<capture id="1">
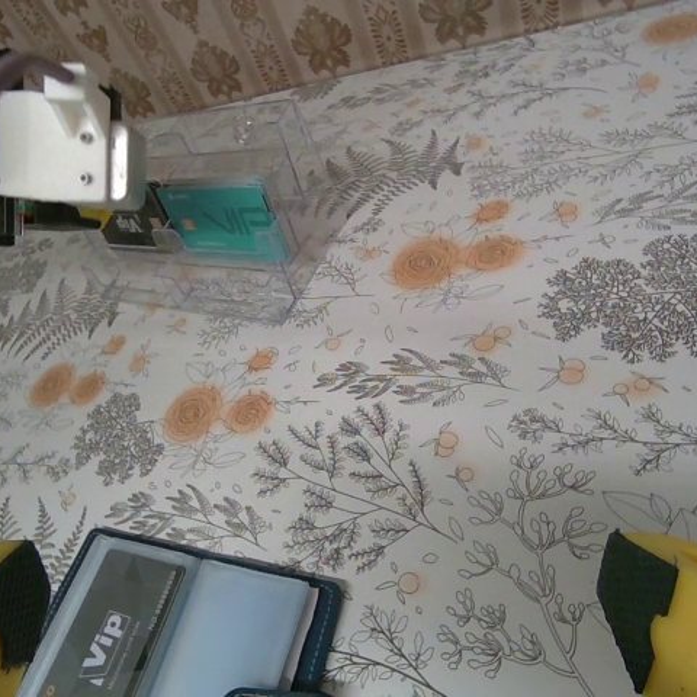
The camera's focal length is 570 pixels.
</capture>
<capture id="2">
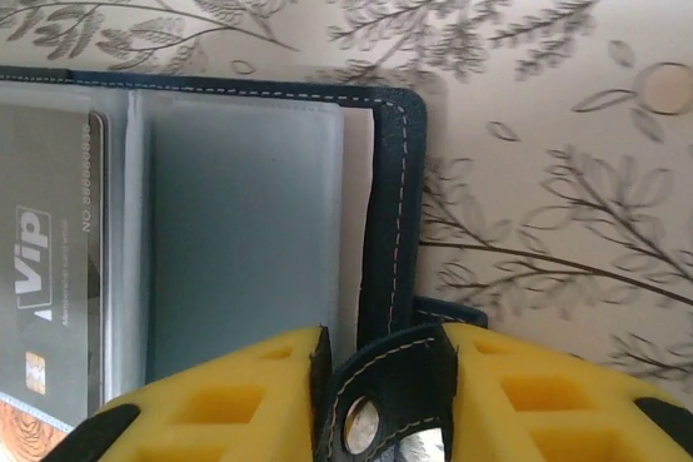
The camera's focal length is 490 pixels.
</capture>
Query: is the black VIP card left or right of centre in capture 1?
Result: left
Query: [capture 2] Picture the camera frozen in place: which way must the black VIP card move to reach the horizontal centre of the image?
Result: right
